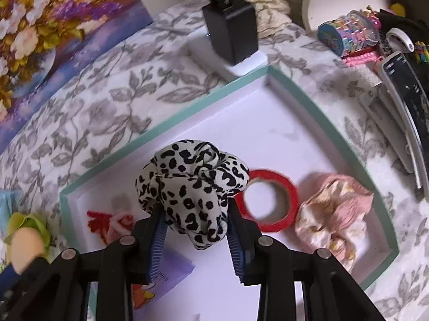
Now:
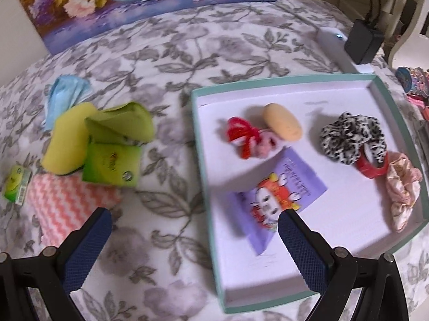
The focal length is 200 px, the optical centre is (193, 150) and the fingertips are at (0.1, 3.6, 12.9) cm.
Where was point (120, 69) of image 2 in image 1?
[33, 169]
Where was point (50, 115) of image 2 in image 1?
[2, 224]
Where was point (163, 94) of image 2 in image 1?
[57, 190]
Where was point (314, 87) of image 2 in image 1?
[172, 134]
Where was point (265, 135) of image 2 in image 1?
[112, 222]
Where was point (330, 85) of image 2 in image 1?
[199, 116]
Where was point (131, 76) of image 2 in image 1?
[39, 175]
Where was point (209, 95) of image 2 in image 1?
[75, 190]
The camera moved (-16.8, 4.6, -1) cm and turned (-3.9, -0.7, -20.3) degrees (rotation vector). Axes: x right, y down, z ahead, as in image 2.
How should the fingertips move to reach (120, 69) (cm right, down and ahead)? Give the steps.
In image 1: (33, 169)
Lens distortion: too large to triangulate
Estimated depth ≈ 29.8 cm
Right of the camera ≈ -12.0 cm
Down from the camera ≈ -13.5 cm
Offset = (right, down, depth) - fingertips = (-12.0, -13.5, 29.8) - (0.1, 3.6, 12.9) = (-12.1, -17.1, 16.9) cm
If I closed now, would that point be between the fingertips? no
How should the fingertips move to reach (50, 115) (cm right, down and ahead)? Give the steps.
In image 1: (2, 224)
Lens distortion: too large to triangulate
Estimated depth ≈ 24.4 cm
Right of the camera ≈ -21.6 cm
Down from the camera ≈ -5.3 cm
Offset = (right, down, depth) - fingertips = (-21.6, -5.3, 24.4) - (0.1, 3.6, 12.9) = (-21.7, -8.9, 11.5) cm
If I closed now, would that point be between the fingertips? no
